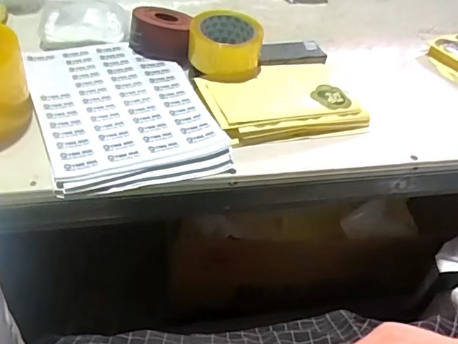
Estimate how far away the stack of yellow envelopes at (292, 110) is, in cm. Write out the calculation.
Opposite edges: (193, 79), (368, 126)
Real size ~ 25.3 cm
Size in pixels = sqrt((368 - 193)**2 + (126 - 79)**2) = 181 px
Focal length ~ 460 px
Distance from the camera = focal length * real size / size in pixels = 460 * 25.3 / 181 = 64.3 cm
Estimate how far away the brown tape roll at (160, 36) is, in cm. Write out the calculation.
Opposite edges: (129, 37), (189, 37)
Real size ~ 9.0 cm
Size in pixels = 189 - 129 = 60 px
Distance from the camera = focal length * real size / size in pixels = 460 * 9.0 / 60 = 69.0 cm
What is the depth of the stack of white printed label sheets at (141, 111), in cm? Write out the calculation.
Opposite edges: (50, 172), (230, 139)
Real size ~ 23.9 cm
Size in pixels = sqrt((230 - 50)**2 + (172 - 139)**2) = 183 px
Distance from the camera = focal length * real size / size in pixels = 460 * 23.9 / 183 = 60.1 cm
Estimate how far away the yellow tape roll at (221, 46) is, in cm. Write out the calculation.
Opposite edges: (188, 45), (262, 45)
Real size ~ 10.7 cm
Size in pixels = 262 - 188 = 74 px
Distance from the camera = focal length * real size / size in pixels = 460 * 10.7 / 74 = 66.5 cm
